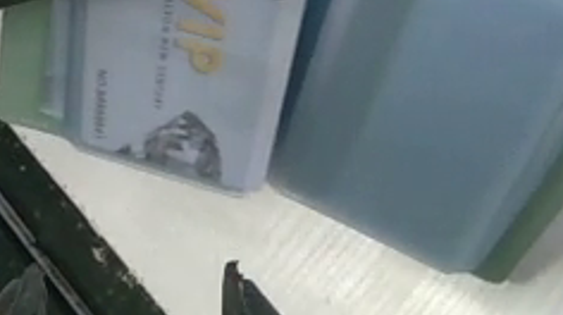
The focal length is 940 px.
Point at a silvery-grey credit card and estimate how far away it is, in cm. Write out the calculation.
Pixel: (182, 51)
Endpoints: (73, 5), (292, 53)
Span in the image = √((292 − 73)² + (53 − 5)²) = 224 px
Physical span ≈ 5.7 cm
Depth = focal length × physical span / span in the image = 940 × 5.7 / 224 = 23.9 cm
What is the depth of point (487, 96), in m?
0.218
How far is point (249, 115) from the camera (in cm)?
24.3
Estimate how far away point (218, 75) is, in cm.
23.8
